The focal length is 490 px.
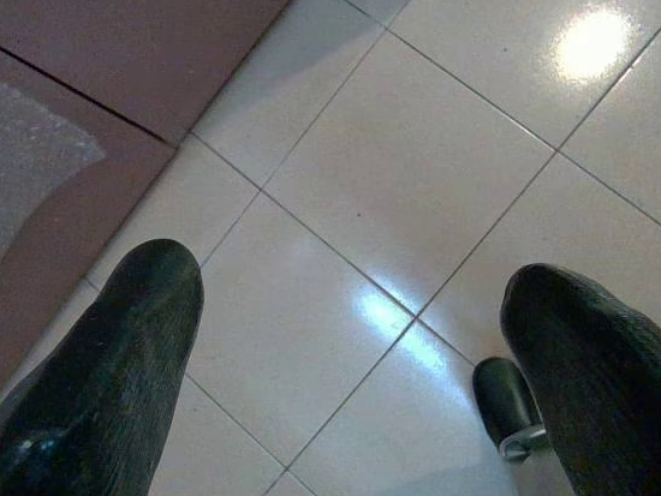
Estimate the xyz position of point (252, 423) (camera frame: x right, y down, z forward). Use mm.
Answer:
(-116, 262, 716)

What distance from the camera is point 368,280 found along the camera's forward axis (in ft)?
2.254

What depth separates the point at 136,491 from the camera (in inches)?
2.79

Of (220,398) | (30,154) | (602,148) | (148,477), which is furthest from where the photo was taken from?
(220,398)

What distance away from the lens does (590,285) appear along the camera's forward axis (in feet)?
0.282

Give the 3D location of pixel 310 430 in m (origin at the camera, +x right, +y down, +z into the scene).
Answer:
(-0.029, 0.265, 0.696)

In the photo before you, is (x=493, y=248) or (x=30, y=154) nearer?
(x=30, y=154)

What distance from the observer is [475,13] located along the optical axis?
0.668 m

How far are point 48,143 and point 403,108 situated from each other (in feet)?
1.460

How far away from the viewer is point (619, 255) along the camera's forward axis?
63.2 cm

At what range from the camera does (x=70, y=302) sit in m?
0.780

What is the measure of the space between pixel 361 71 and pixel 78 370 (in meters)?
0.694

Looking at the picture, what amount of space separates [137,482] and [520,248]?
642 mm

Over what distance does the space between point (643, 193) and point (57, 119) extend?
68.4 centimetres

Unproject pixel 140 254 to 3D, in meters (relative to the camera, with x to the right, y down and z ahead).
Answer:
(-0.036, 0.001, 0.092)

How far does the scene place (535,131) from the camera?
2.124 feet

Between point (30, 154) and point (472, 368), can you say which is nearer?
point (30, 154)

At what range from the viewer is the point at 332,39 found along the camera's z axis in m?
0.706

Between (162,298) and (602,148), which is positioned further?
(602,148)

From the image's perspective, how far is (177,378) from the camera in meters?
0.089

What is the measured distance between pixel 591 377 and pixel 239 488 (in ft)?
2.475

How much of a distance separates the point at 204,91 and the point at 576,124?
1.699 ft

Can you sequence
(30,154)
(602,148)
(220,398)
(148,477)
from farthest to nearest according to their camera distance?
(220,398)
(602,148)
(30,154)
(148,477)
